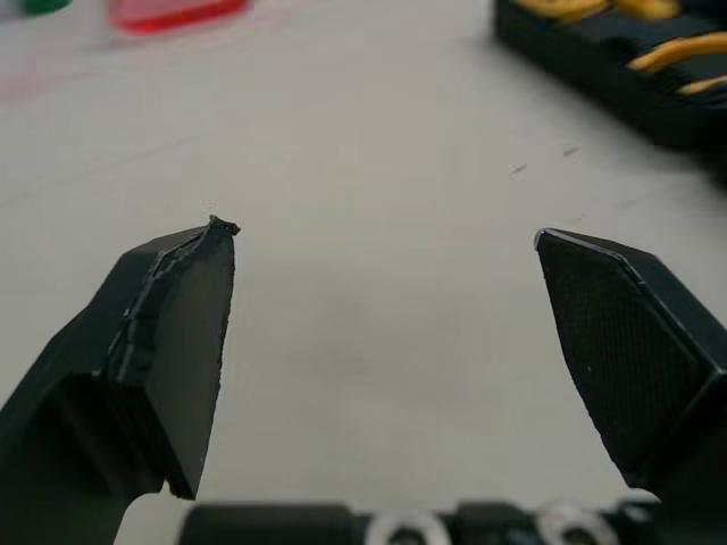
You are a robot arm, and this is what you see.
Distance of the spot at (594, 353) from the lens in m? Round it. 0.08 metres from the camera.
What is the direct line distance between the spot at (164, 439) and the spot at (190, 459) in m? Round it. Best guess: 0.01 metres.
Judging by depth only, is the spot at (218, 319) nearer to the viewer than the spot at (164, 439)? No.
